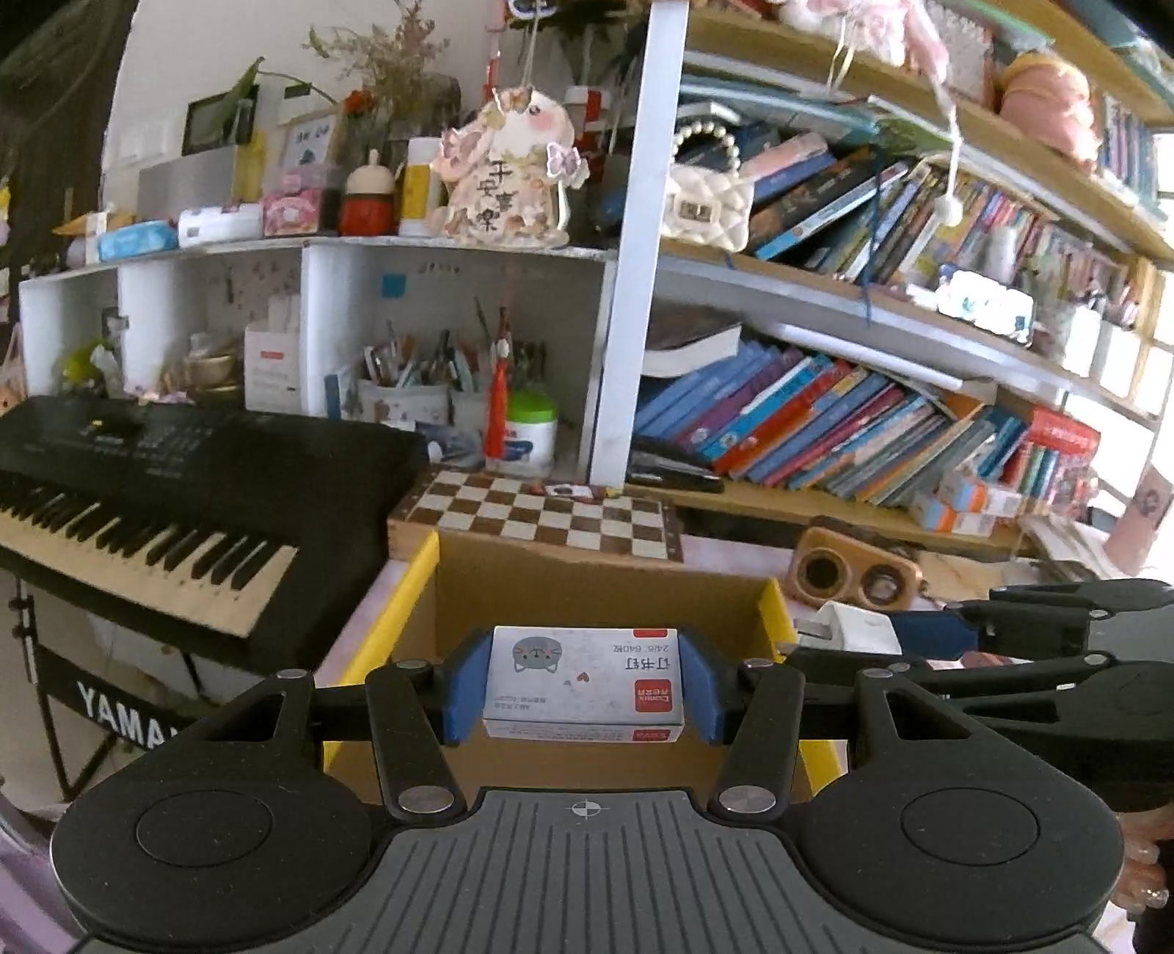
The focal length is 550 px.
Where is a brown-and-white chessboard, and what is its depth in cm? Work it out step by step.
Location: (560, 514)
Edges: (409, 492), (679, 531)
Size in pixels = sqrt((679 - 409)^2 + (531 - 492)^2) = 273 px
Physical size: about 27.9 cm
Distance from the camera = focal length * physical size / size in pixels = 550 * 27.9 / 273 = 56.2 cm
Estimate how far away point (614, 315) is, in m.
0.541
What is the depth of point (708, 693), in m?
0.104
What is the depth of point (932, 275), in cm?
56.2
